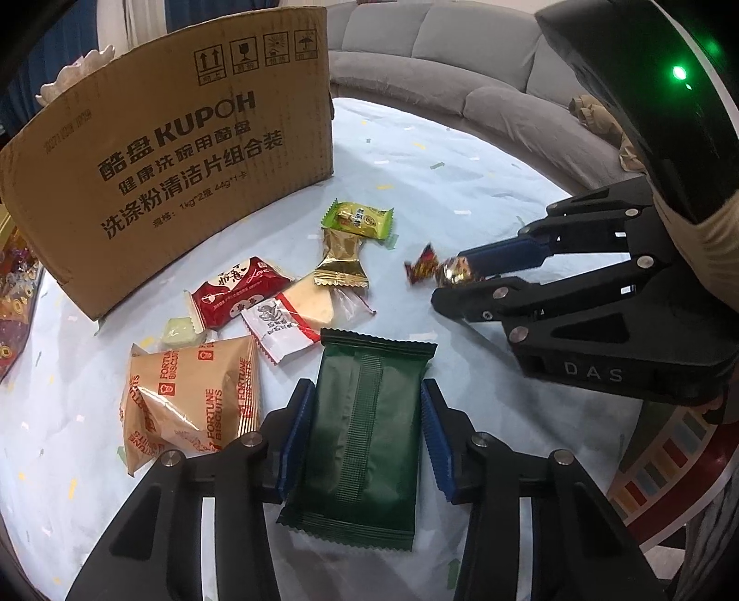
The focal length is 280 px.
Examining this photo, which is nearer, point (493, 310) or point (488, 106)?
point (493, 310)

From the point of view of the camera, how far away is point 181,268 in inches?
6.54

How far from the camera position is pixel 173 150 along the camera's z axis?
0.118m

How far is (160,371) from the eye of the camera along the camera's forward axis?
9.0cm

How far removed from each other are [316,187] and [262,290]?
11.4cm

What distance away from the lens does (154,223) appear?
13.8 cm

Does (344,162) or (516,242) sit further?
(344,162)

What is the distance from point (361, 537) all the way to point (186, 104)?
0.744 feet

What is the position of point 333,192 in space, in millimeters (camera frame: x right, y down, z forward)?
(-26, -97, 212)

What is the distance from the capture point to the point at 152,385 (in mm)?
83

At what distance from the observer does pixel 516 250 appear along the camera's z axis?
129 millimetres

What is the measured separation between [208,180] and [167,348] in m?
0.108

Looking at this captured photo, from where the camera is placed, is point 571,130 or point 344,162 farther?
point 571,130

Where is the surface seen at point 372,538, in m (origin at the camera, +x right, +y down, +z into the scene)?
(0.002, 0.086, 0.084)

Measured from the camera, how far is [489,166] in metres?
0.253

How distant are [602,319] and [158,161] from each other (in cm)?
21.7

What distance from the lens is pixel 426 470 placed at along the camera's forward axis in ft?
0.346

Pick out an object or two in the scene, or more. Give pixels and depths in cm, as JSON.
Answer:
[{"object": "gold candy", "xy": [342, 259], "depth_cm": 15.1}, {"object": "white-red wrapper", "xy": [287, 324], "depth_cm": 13.6}, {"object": "pale blue tablecloth", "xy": [462, 185], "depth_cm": 22.4}, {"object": "lime-green sweet", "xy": [360, 217], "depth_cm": 17.7}, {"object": "dark green packet", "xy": [365, 430], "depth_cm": 10.7}, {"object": "red packet", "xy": [240, 291], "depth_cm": 13.9}]
